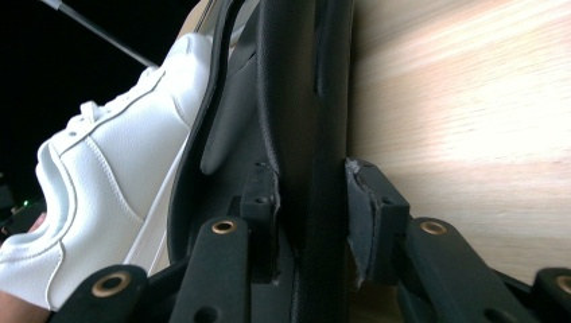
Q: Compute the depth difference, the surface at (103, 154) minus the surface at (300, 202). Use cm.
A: Approximately 10.9 cm
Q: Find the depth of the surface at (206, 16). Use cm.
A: Approximately 49.3 cm
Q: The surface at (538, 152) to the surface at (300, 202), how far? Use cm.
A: Approximately 7.9 cm
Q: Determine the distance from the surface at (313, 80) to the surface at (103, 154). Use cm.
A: Approximately 16.5 cm
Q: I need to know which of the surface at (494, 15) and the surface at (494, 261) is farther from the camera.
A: The surface at (494, 15)
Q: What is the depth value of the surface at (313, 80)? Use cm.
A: Approximately 11.1 cm
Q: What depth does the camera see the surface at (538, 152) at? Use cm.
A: Approximately 9.5 cm
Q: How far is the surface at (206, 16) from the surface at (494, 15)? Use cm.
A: Approximately 46.7 cm
